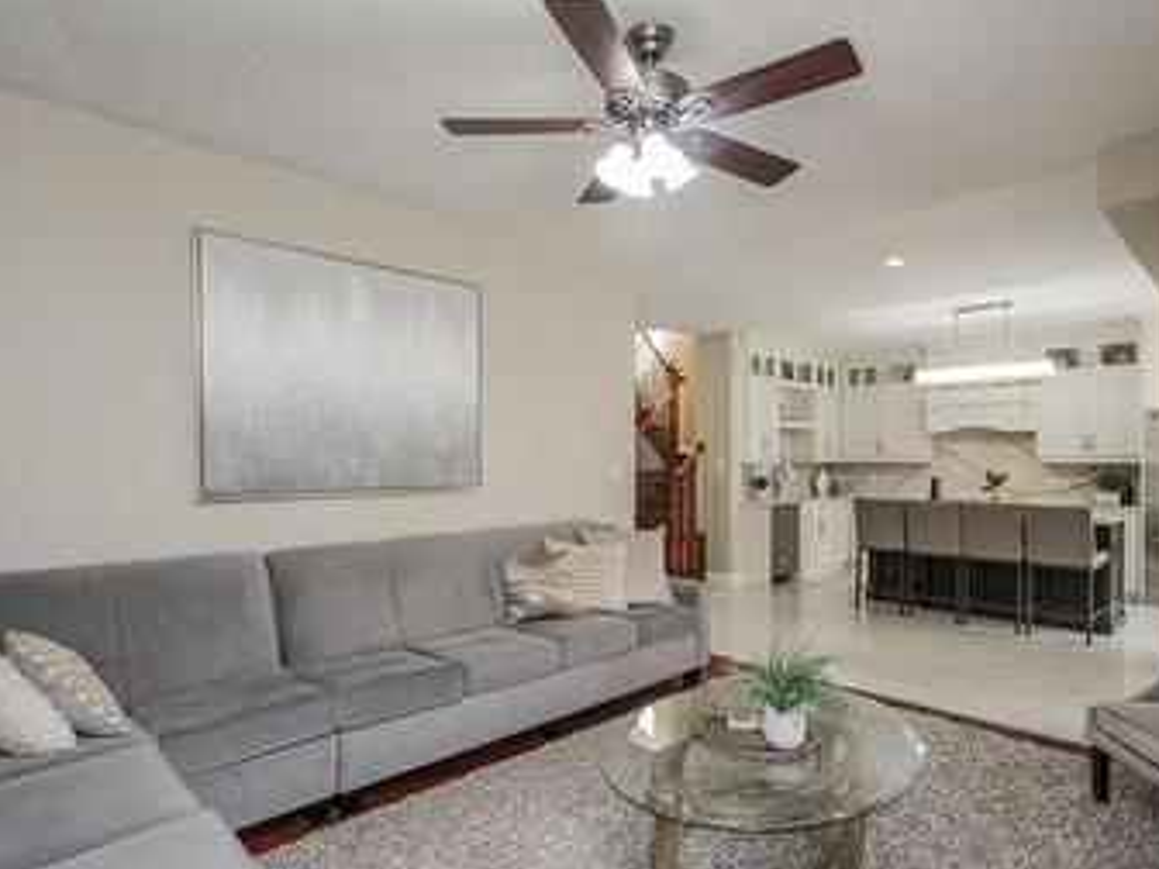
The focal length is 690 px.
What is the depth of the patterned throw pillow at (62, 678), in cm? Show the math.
Edges: (22, 631), (119, 736)
Actual size ≈ 39.7 cm
Apparent size = sqrt((119 - 22)^2 + (736 - 631)^2) = 143 px
Distance = focal length * actual size / apparent size = 690 * 39.7 / 143 = 191.6 cm
